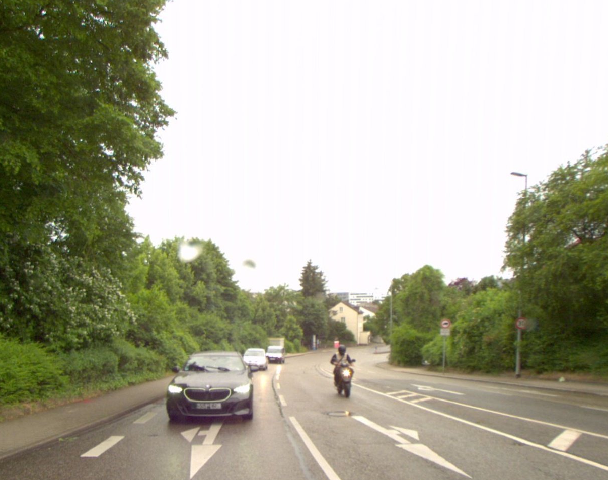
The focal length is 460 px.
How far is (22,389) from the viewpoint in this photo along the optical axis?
28.2 ft

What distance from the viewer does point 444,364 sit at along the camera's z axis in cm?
3445

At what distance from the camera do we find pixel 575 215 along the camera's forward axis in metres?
20.7

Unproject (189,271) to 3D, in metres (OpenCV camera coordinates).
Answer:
(-11.84, 3.11, 46.08)

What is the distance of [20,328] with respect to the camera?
1127cm

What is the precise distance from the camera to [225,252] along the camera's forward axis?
63815 mm

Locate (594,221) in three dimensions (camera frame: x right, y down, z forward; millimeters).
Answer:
(11225, -410, 20884)

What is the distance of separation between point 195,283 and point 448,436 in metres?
42.0

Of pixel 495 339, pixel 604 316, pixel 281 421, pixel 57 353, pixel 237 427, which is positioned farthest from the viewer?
pixel 495 339

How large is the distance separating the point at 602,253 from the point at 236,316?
45873 millimetres

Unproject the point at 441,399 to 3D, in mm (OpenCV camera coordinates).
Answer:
(4329, 5106, 14712)

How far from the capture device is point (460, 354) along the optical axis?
102 feet

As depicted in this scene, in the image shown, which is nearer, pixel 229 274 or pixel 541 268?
pixel 541 268

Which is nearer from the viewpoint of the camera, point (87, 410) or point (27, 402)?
point (27, 402)

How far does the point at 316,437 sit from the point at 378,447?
1.29 meters

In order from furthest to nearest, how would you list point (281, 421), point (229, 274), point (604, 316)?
point (229, 274) → point (604, 316) → point (281, 421)

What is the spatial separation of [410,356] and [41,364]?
135 feet

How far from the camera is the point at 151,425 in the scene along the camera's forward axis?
907 centimetres

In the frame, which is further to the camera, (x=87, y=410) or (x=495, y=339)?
(x=495, y=339)

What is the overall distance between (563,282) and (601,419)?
32.3 ft

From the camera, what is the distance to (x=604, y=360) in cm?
1995

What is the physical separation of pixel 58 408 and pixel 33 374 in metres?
1.21

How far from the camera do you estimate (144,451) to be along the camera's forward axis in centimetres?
673
